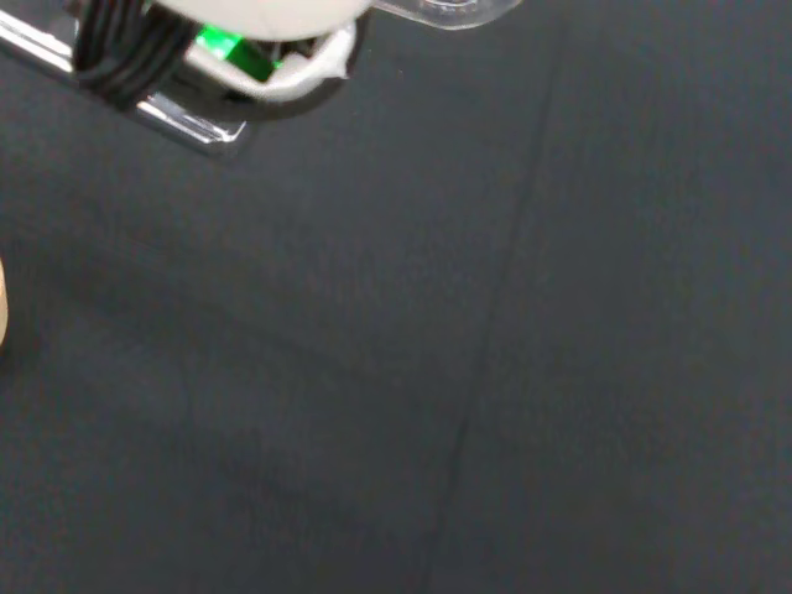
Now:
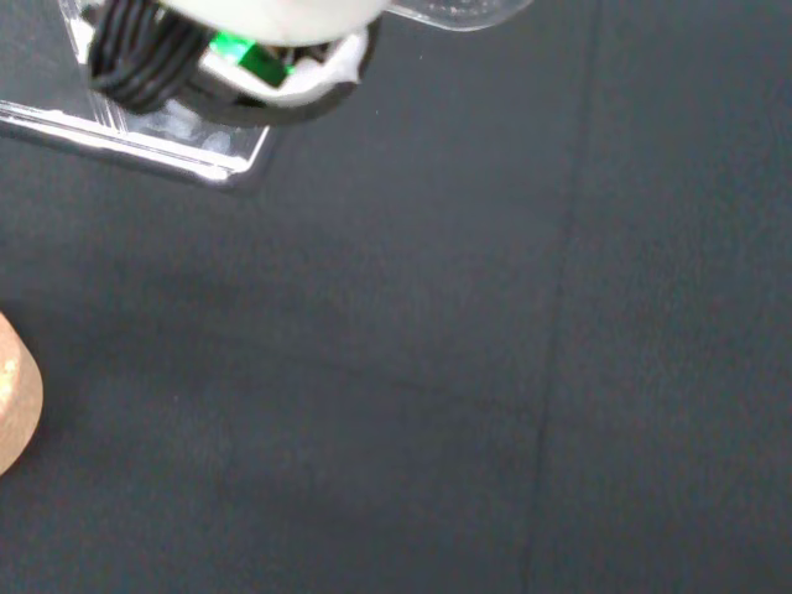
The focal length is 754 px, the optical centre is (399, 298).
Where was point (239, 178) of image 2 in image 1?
[223, 147]
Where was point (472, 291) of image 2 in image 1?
[419, 299]
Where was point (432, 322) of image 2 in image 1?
[381, 320]
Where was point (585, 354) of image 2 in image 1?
[505, 374]
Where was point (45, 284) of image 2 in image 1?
[19, 209]
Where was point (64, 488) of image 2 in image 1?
[20, 414]
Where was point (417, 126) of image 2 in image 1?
[391, 135]
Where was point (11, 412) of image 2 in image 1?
out of view
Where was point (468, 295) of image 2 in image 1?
[415, 301]
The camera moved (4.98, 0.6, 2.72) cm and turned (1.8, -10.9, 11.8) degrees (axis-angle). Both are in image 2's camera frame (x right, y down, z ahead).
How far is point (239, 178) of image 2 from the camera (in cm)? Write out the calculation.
Same point in image 1: (223, 147)
Lens distortion: small
With the camera's turn undone = (223, 147) rotated by (-1.8, 10.9, -11.8) degrees = (345, 199)
Parallax in x = 345 − 239 = 106 px
Pixels from centre = 345 − 399 = -54 px
Depth = (focal length × move right − pixels from centre × move ahead) ÷ parallax = (754 × 4.98 − (-54) × 2.72) ÷ 106 = (3754.92 − (-146.88)) ÷ 106 = 3901.8 ÷ 106 = 36.8 cm
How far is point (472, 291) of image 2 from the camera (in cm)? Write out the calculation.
Same point in image 1: (419, 299)
Lens distortion: small
With the camera's turn undone = (419, 299) rotated by (-1.8, 10.9, -11.8) degrees = (566, 304)
Parallax in x = 566 − 472 = 94 px
Pixels from centre = 566 − 399 = 167 px
Depth = (focal length × move right − pixels from centre × move ahead) ÷ parallax = (754 × 4.98 − 167 × 2.72) ÷ 94 = (3754.92 − 454.24) ÷ 94 = 3300.68 ÷ 94 = 35.1 cm
